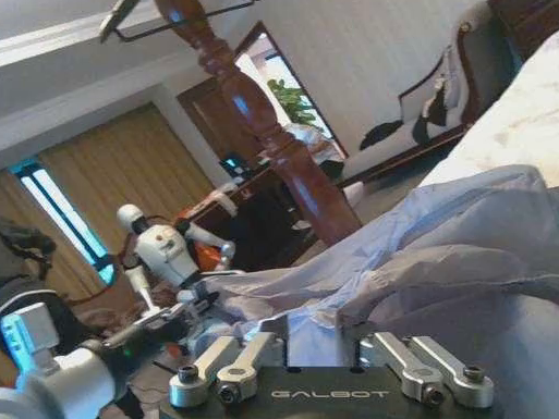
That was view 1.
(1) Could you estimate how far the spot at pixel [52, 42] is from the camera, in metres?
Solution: 3.41 m
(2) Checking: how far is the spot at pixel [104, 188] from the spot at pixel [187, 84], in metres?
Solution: 1.57 m
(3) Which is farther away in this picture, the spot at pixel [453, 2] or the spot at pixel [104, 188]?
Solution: The spot at pixel [104, 188]
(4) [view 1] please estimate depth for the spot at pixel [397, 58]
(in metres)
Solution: 3.86 m
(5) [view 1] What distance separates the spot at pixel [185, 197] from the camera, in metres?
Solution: 5.55 m
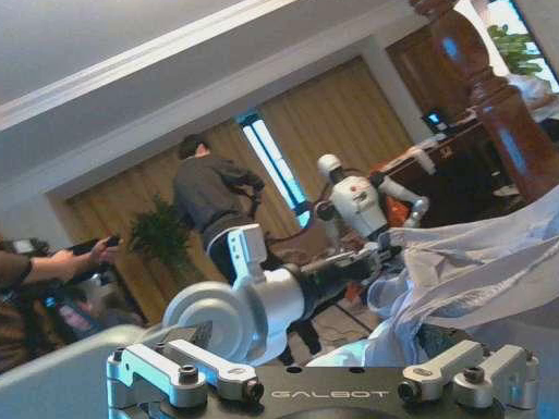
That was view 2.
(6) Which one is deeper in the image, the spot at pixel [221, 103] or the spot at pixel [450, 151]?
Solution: The spot at pixel [221, 103]
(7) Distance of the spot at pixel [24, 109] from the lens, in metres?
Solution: 3.24 m
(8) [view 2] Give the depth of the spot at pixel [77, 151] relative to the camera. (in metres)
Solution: 4.20 m
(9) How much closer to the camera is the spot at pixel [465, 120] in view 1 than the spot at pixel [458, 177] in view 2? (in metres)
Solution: 0.52 m
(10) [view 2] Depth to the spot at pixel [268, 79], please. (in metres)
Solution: 4.60 m
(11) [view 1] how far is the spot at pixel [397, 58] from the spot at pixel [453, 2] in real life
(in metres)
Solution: 0.66 m
